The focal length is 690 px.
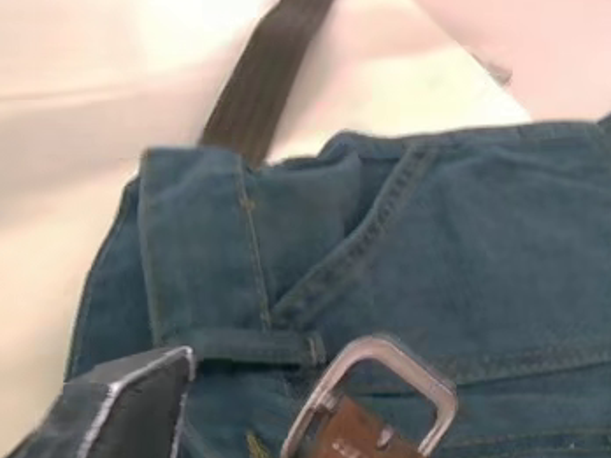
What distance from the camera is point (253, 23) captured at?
0.436m

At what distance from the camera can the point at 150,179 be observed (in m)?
0.265

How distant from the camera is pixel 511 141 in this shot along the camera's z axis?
1.153 ft

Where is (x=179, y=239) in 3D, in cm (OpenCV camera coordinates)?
(-4.4, 0.4, 25.1)

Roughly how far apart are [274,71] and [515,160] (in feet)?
0.455

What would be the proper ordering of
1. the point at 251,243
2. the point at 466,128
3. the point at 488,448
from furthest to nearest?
the point at 466,128
the point at 251,243
the point at 488,448

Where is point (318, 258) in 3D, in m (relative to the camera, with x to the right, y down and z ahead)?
(0.006, 0.012, 0.269)

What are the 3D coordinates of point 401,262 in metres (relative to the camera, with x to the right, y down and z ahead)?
(0.039, 0.014, 0.278)

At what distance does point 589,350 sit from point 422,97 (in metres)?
0.185

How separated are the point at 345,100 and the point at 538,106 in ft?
0.367

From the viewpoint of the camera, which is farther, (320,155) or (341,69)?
(341,69)

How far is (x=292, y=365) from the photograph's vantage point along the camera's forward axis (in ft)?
0.766

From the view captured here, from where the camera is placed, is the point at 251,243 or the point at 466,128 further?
the point at 466,128

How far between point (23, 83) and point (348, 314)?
0.224 metres

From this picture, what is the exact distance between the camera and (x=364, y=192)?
0.304 m

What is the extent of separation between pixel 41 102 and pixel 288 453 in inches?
10.39

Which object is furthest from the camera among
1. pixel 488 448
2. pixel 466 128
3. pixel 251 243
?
pixel 466 128

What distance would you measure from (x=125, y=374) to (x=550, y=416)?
19.0cm

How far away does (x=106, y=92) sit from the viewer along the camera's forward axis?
0.373 metres

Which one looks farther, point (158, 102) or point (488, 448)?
point (158, 102)

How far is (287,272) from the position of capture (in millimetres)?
262

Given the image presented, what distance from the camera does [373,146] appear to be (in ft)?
1.082

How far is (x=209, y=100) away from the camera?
0.373 metres
